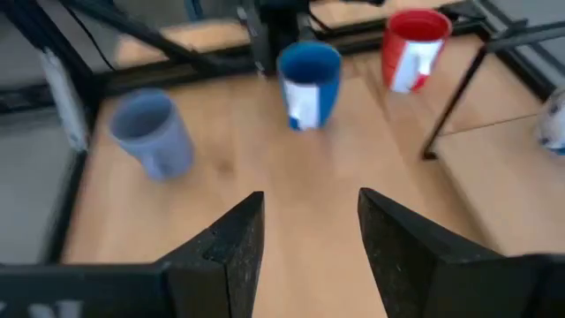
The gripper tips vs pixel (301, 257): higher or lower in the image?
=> higher
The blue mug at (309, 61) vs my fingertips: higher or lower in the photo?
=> higher
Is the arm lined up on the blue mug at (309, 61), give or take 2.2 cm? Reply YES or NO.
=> NO
